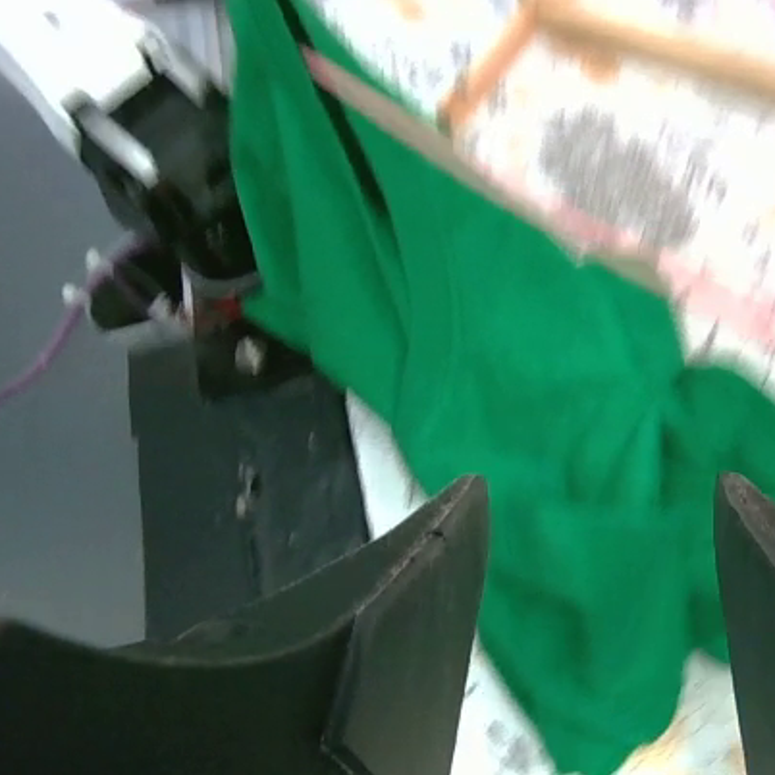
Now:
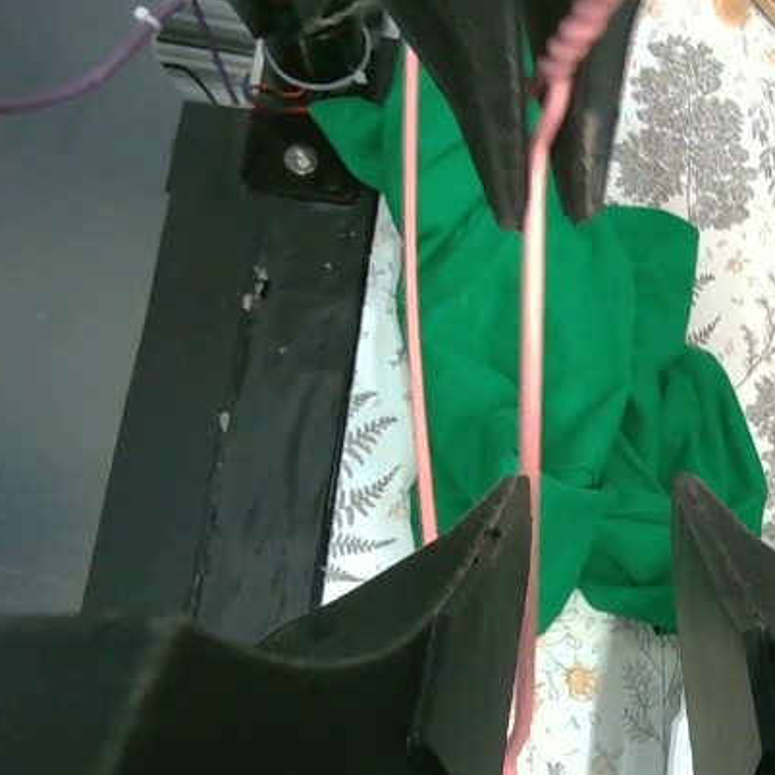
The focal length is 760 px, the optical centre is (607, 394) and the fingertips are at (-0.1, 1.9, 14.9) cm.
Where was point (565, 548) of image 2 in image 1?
[655, 602]
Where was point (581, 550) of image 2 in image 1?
[674, 601]
